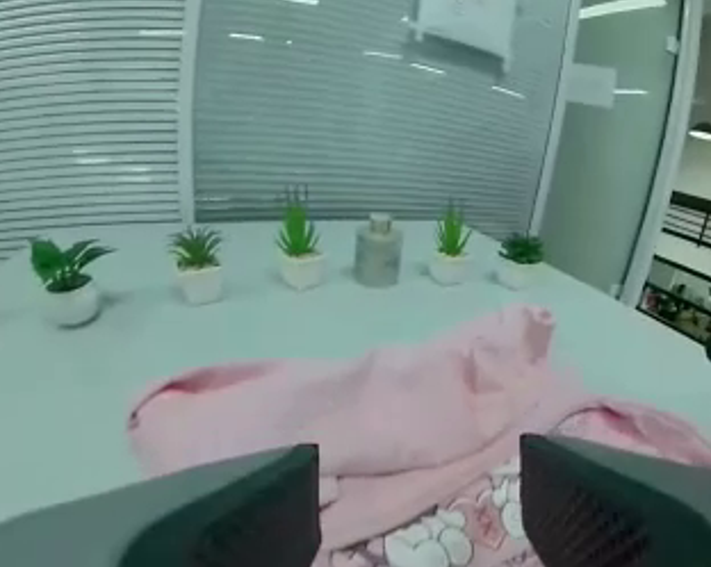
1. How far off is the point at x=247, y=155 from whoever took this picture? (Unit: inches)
Roughly 31.0 in.
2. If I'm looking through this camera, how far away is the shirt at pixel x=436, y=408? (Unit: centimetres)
Looks like 22.2 cm.
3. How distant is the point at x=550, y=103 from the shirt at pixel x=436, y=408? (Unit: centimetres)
Roughly 118.8 cm.
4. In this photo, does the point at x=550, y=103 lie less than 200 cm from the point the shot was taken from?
yes
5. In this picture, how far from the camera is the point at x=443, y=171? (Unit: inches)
It's 37.9 in away.
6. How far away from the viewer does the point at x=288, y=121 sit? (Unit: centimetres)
Roughly 78.4 cm.
